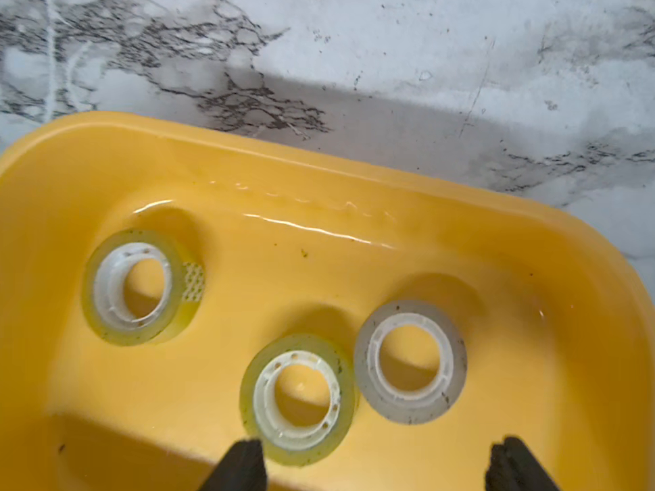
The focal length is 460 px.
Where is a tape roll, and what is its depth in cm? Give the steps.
Location: (295, 445)
Edge pixels: (240, 409), (356, 390)
Size in pixels = √((356 - 240)² + (409 - 390)²) = 118 px
Physical size ≈ 4.8 cm
Depth = focal length × physical size / size in pixels = 460 × 4.8 / 118 = 18.7 cm
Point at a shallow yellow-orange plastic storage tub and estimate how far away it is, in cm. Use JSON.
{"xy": [52, 439], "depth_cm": 20.2}
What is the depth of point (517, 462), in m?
0.09
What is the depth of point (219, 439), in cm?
20.2
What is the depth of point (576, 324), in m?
0.19
